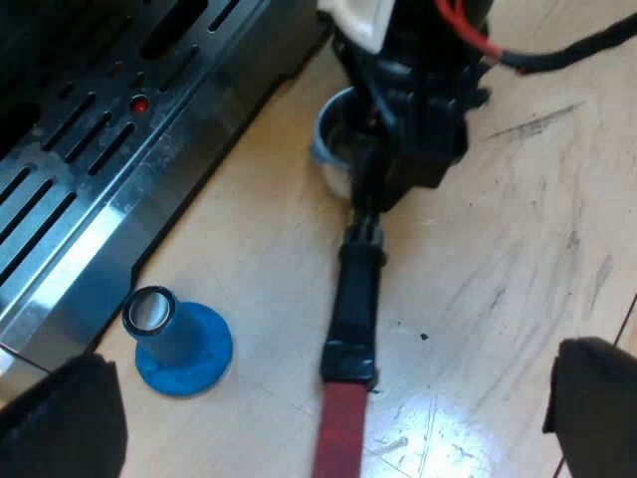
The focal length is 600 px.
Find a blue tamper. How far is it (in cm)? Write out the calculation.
Location: (184, 341)
Edge pixels: (136, 351), (226, 324)
Apparent span = sqrt((226 - 136)^2 + (351 - 324)^2) = 94 px
True span ≈ 4.8 cm
Distance from the camera = focal length * true span / apparent span = 600 * 4.8 / 94 = 30.6 cm
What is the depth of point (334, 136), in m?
0.336
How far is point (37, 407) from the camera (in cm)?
8.3
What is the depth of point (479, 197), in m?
0.363
